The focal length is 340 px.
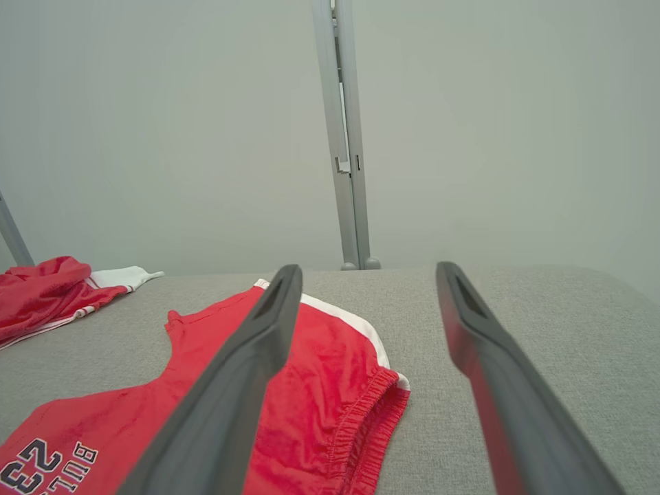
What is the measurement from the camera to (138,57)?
0.735 meters

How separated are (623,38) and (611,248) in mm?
424

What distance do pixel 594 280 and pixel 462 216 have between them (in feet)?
1.116

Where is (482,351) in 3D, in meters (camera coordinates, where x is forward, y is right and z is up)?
(0.072, 0.034, -0.023)

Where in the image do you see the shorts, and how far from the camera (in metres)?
(329, 386), 0.279 metres

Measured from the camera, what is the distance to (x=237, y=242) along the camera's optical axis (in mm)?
864

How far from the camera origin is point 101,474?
254 mm

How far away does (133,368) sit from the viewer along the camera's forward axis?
36.0 centimetres

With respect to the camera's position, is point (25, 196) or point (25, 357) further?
point (25, 196)

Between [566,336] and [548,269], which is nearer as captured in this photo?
[566,336]

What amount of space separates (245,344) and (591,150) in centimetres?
81.5

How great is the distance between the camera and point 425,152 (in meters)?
0.706

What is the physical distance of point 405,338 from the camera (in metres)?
0.349

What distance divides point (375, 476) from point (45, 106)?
1.035 m

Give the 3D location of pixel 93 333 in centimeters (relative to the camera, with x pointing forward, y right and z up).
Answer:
(43.3, -28.8, -10.6)

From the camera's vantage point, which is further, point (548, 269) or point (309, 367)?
point (548, 269)

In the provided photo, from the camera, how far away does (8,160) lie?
89.6 centimetres

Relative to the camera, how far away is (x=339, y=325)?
357mm
